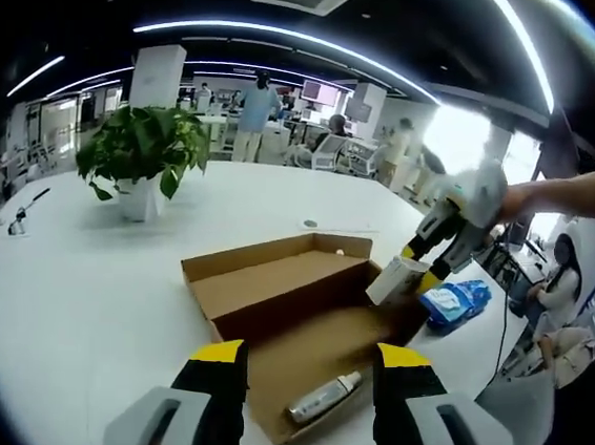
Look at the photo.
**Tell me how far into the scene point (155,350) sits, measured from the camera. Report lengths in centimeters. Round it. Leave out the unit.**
23

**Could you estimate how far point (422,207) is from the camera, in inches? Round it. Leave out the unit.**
136

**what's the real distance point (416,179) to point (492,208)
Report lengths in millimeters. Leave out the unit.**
4286

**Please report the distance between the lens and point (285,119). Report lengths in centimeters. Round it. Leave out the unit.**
454

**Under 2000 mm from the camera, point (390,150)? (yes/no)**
No

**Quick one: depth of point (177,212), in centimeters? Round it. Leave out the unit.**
55

